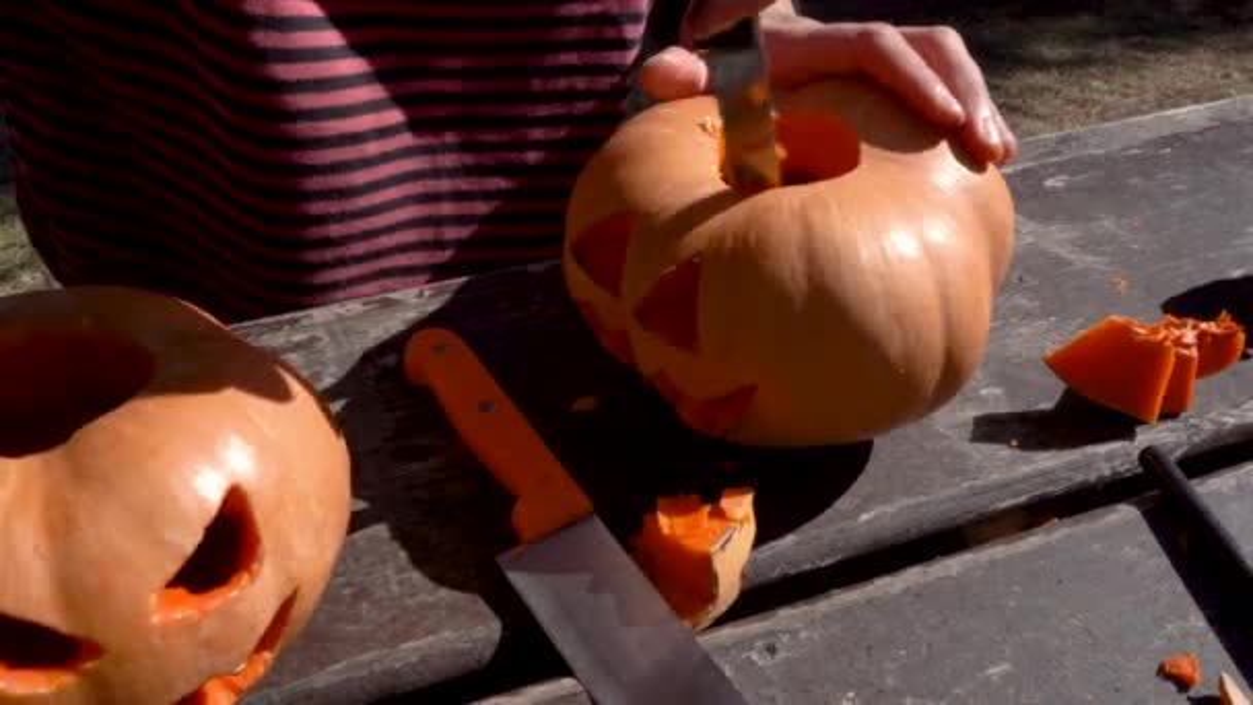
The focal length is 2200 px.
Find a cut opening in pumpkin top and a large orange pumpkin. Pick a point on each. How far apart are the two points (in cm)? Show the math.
Cut opening in pumpkin top: pixel (806, 147), depth ~ 118.8 cm
Large orange pumpkin: pixel (794, 266), depth ~ 104.1 cm
Difference across the image ~ 7.3 cm
Depth difference = 118.8 - 104.1 = 14.7 cm
Distance = sqrt(difference across the image**2 + depth difference**2) = sqrt(7.3**2 + 14.7**2) = 16.4 cm
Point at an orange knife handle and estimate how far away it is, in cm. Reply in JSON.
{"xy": [495, 433], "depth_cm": 110.6}
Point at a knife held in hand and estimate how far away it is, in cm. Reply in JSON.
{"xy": [744, 106], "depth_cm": 109.5}
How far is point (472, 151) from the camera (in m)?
1.380
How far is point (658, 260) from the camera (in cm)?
106.8
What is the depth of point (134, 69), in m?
1.320
